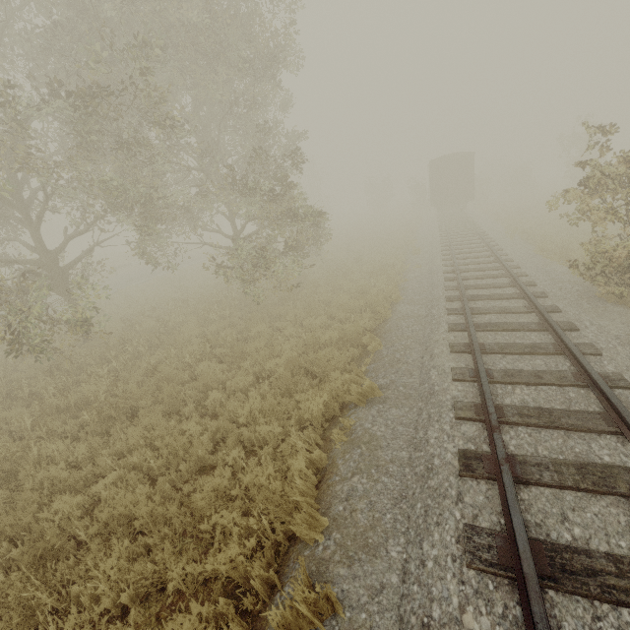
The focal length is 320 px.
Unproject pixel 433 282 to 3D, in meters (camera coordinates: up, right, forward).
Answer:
(1.19, 4.27, 11.35)

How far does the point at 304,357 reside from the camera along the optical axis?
8.22m

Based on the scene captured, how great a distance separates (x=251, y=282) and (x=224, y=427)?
608 centimetres

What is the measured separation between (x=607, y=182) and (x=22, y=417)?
1397 cm

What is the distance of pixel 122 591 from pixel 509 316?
28.5ft

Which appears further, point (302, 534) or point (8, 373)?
point (8, 373)

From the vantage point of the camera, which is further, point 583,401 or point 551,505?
point 583,401

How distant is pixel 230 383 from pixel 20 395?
5.91m

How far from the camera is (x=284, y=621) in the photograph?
2867mm

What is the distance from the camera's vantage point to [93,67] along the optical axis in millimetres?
6992

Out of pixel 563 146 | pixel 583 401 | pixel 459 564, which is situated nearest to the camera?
pixel 459 564

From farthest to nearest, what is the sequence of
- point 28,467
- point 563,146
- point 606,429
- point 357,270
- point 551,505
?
point 563,146, point 357,270, point 28,467, point 606,429, point 551,505

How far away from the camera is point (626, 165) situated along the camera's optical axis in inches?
269

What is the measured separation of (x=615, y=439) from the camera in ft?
13.0

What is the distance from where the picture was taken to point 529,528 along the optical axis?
3.18 metres

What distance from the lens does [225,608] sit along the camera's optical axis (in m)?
3.39

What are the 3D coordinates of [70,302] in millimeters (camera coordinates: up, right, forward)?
(461, -9173, 11812)

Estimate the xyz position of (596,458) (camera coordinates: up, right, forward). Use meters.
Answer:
(-1.72, 3.37, 3.78)

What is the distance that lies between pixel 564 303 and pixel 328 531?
7913 millimetres

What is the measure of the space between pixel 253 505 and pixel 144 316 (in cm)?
1104

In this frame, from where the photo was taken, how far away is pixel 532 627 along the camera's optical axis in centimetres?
244

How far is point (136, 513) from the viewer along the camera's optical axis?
4.34m

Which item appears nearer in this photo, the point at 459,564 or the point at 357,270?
the point at 459,564
